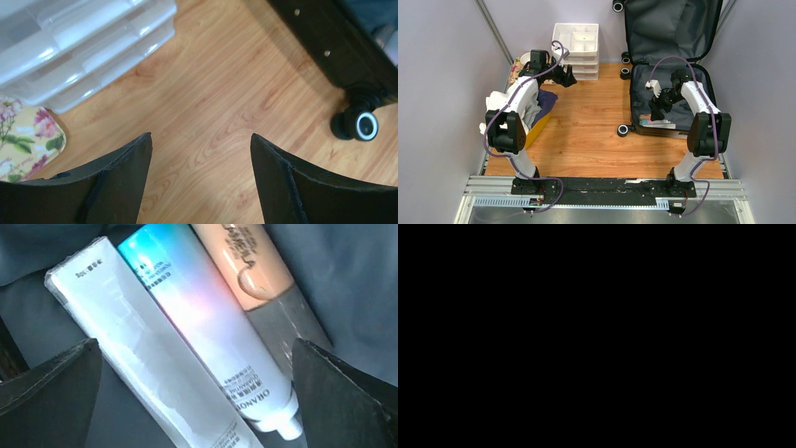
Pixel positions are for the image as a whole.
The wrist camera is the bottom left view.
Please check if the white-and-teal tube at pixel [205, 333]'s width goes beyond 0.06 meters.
No.
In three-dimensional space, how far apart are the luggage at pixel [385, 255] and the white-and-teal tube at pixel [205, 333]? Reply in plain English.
As the crow flies, the luggage at pixel [385, 255] to the white-and-teal tube at pixel [205, 333] is 0.102 meters.
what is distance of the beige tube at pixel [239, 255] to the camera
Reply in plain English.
The camera sees the beige tube at pixel [239, 255] at a depth of 0.185 meters.
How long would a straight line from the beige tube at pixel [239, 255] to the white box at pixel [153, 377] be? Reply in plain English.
The vector from the beige tube at pixel [239, 255] to the white box at pixel [153, 377] has a length of 0.075 meters.
